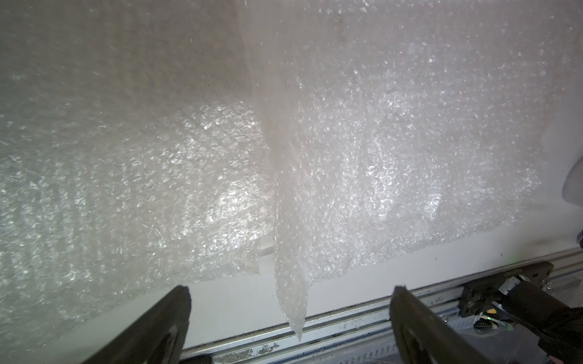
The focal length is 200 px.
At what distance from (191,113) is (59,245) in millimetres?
152

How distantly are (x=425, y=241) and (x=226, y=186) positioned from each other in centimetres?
28.2

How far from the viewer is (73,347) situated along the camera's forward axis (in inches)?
8.29

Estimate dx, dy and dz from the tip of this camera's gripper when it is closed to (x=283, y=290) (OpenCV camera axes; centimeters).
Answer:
(-0.8, 7.9, 16.0)

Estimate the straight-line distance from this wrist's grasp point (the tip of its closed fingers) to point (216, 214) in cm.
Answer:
12.5

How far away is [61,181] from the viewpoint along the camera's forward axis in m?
0.15

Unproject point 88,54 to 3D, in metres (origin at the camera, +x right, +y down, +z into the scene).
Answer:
(-0.135, -0.079, 0.136)

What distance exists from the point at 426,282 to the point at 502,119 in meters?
0.24

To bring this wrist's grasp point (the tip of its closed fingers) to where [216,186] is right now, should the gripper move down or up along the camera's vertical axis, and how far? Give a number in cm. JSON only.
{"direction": "up", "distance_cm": 4.6}

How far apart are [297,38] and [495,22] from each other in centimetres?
21.1

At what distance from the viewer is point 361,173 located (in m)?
0.22

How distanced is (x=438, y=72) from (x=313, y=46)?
0.446 ft

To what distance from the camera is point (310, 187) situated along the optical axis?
0.21 m

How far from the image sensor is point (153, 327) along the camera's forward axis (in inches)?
2.77

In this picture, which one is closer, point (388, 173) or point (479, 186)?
point (388, 173)

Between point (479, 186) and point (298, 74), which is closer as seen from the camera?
point (298, 74)

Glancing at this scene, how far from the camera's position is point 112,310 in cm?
20.7

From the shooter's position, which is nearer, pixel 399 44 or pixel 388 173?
pixel 399 44

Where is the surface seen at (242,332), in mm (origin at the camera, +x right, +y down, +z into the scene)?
(-61, 185, 264)

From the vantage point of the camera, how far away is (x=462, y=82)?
0.22m

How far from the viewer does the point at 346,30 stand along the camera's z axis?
0.17m

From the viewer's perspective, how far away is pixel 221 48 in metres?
0.16

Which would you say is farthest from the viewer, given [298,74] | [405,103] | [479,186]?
[479,186]

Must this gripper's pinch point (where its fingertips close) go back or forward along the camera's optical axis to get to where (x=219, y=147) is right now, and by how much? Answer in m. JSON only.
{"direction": "forward", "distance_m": 0.082}

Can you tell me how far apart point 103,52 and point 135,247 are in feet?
0.49

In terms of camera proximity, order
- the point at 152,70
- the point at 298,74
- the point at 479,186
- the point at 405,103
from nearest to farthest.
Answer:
the point at 152,70, the point at 298,74, the point at 405,103, the point at 479,186

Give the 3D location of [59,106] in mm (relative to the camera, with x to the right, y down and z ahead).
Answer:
(-159, -48, 140)
